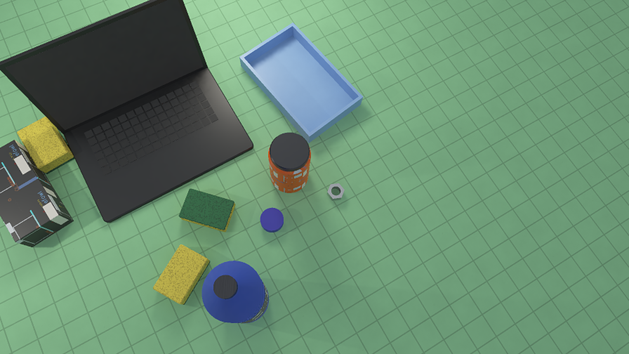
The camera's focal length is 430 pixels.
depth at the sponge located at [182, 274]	830 millimetres
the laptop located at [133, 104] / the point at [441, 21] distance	769 millimetres
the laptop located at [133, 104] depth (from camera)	961 millimetres
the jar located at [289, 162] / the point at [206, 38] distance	444 millimetres
